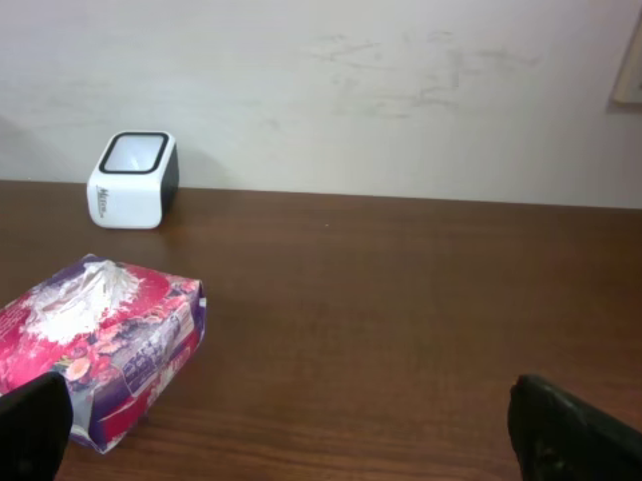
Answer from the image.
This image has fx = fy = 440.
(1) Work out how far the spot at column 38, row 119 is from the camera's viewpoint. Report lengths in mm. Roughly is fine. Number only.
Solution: 596
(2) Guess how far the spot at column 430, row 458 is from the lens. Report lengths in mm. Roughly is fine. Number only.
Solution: 273
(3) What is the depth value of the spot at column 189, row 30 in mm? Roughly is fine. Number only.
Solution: 537
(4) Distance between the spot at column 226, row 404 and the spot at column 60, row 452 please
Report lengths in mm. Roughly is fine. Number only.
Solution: 221
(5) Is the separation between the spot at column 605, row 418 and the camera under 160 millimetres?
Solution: Yes.
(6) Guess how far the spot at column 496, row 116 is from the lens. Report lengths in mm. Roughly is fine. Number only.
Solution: 584
